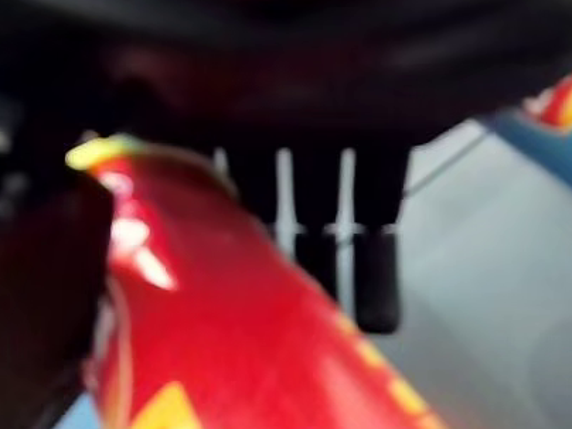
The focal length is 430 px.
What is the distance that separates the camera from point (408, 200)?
0.793 ft

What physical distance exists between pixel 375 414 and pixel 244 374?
2.0 centimetres

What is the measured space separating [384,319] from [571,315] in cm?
13.7

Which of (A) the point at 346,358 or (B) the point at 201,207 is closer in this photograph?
(A) the point at 346,358

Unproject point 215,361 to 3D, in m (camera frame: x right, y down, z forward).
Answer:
(-0.011, 0.023, 0.065)

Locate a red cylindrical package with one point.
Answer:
[283, 421]

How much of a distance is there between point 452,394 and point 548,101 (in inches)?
5.24

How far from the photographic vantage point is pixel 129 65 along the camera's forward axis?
2.17 inches

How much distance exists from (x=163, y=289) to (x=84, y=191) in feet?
0.070

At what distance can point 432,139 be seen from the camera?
0.248 ft

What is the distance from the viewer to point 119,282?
0.263 feet

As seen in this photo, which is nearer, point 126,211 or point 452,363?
point 126,211

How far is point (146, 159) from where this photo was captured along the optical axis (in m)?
0.098

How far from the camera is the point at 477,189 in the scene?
23.7 centimetres

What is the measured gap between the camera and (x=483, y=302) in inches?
8.07

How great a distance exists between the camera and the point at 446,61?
55mm

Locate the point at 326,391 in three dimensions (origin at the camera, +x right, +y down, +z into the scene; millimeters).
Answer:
(6, 26, 61)

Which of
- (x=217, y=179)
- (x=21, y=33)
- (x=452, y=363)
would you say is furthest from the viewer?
(x=452, y=363)
